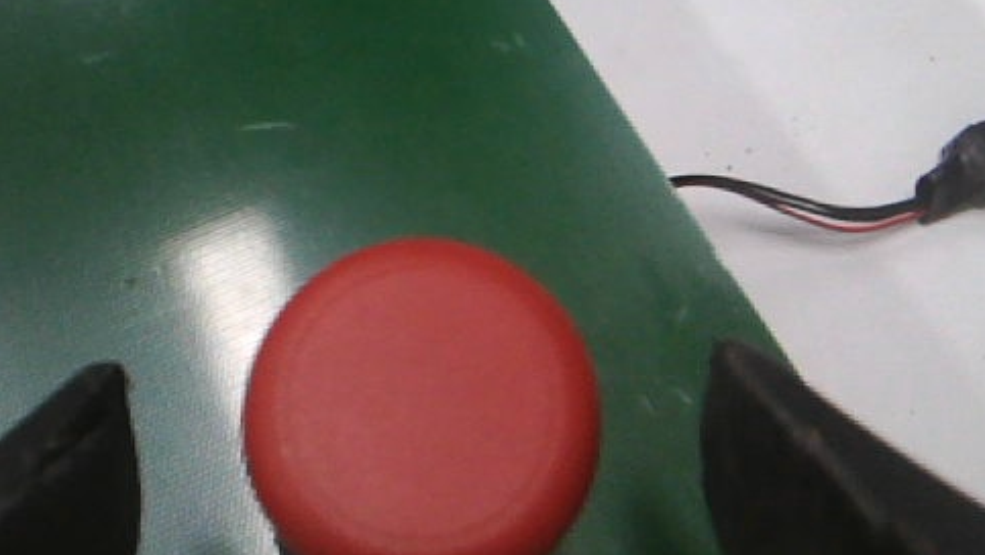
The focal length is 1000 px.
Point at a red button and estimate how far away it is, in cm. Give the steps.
Location: (421, 423)
Edges: (263, 344), (581, 503)
Apparent span = √((581 − 263)² + (503 − 344)²) = 356 px
Real span ≈ 4.0 cm
Depth = focal length × real span ÷ apparent span = 1000 × 4.0 ÷ 356 = 11.2 cm
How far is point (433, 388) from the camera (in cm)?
11.3
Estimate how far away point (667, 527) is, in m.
0.17
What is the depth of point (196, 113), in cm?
21.0
